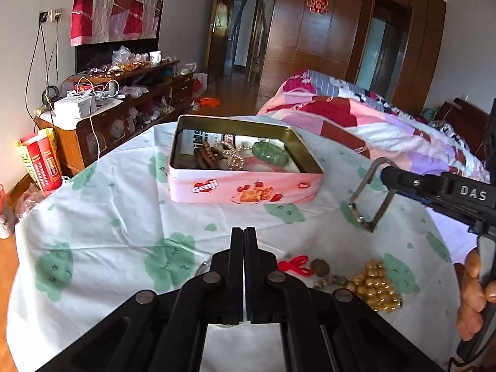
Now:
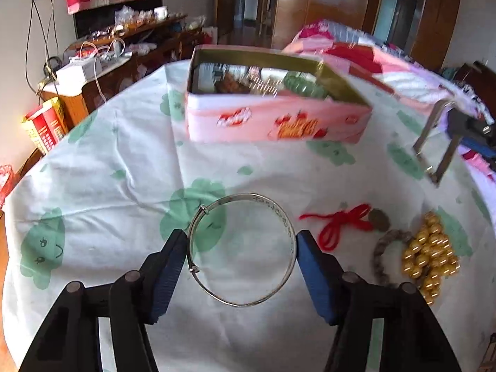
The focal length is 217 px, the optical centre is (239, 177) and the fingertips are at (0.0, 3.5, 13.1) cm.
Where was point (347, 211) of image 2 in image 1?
[289, 261]
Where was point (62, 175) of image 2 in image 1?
[68, 216]
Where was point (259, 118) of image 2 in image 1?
[225, 186]
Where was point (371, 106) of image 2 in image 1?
[325, 170]
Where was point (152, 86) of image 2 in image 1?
[142, 147]
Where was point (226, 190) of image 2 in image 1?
[196, 242]
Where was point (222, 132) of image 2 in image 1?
[195, 196]
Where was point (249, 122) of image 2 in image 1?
[217, 189]
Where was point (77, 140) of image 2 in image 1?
[80, 189]
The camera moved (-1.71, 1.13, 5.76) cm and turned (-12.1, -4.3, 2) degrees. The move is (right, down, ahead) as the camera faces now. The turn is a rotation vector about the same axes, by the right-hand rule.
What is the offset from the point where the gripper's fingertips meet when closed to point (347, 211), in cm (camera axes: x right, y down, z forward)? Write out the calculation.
Same point in image 1: (289, 261)
Lens distortion: too large to triangulate
Depth by eye ≈ 15.8 cm
Right of the camera ≈ 8.7 cm
Down from the camera ≈ 2.7 cm
From the fingertips = (right, down, depth) - fingertips = (8.7, 2.7, 15.8) - (0.0, 3.5, 13.1) = (8.7, -0.8, 2.7) cm
If I closed now, would that point be between the fingertips? no
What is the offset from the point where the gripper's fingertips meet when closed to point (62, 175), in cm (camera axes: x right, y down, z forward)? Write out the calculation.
Same point in image 1: (68, 216)
Lens distortion: too large to triangulate
Depth by eye ≈ 14.6 cm
Right of the camera ≈ -16.0 cm
Down from the camera ≈ -0.2 cm
From the fingertips = (right, down, depth) - fingertips = (-16.0, -0.2, 14.6) - (0.0, 3.5, 13.1) = (-16.0, -3.7, 1.5) cm
If I closed now, would that point be between the fingertips? no
